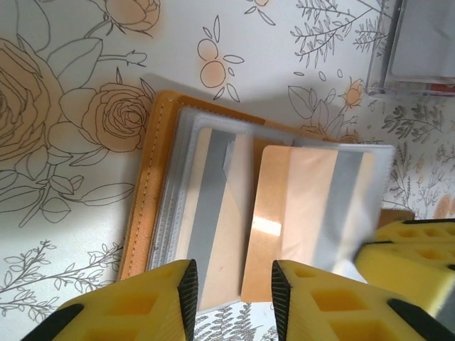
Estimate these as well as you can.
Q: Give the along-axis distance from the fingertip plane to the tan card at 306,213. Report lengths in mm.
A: 41
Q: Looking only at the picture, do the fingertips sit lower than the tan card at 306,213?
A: yes
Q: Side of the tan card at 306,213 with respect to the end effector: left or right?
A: right
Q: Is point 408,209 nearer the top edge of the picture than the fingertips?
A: yes
